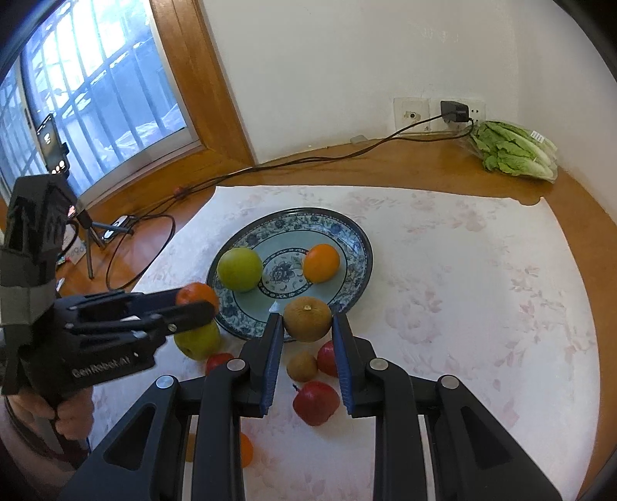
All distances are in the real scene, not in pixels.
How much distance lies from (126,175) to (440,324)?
82.9cm

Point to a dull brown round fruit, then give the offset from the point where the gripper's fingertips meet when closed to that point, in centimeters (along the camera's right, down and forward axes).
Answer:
[307,318], offset (-0.2, -0.7, -1.5)

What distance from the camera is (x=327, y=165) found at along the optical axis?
1.393 feet

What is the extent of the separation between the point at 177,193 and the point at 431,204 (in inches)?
19.96

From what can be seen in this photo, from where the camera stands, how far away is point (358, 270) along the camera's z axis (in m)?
0.22

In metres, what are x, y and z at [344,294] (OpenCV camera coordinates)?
(0.031, 0.031, 0.207)

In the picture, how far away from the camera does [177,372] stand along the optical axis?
0.19 meters

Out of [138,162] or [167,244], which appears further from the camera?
[138,162]

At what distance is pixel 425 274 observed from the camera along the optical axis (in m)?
0.21

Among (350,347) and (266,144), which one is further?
(266,144)

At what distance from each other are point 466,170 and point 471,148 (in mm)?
68

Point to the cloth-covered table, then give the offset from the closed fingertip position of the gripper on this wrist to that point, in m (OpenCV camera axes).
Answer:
[481, 308], offset (0.153, 0.008, 0.040)

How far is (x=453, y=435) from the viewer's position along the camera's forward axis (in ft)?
0.14

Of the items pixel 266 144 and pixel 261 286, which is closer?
pixel 261 286

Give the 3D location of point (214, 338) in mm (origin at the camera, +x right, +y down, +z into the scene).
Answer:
(-82, 69, 186)

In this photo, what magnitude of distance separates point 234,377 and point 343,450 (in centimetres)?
12.0

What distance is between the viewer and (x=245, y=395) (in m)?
0.07

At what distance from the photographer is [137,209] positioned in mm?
523

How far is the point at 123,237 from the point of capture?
426mm
